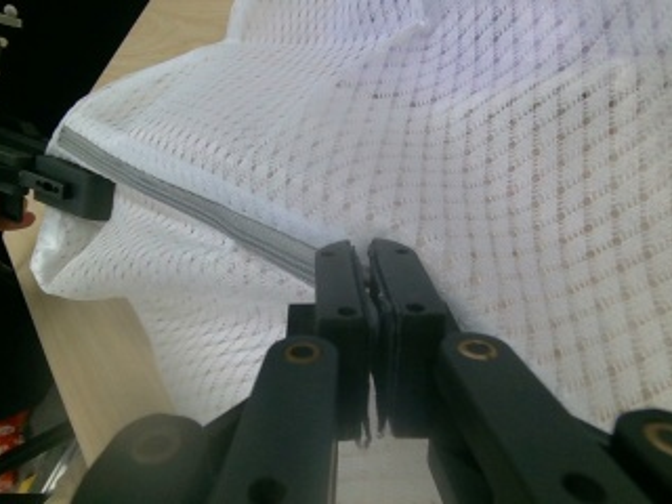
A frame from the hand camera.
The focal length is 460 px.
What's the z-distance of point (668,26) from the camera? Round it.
Looks like 5 inches.

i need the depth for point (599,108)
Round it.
5 inches.

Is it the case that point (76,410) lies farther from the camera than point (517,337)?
Yes

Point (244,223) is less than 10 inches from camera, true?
Yes

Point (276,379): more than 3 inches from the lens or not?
No

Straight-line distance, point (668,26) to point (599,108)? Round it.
The distance is about 1 inch.

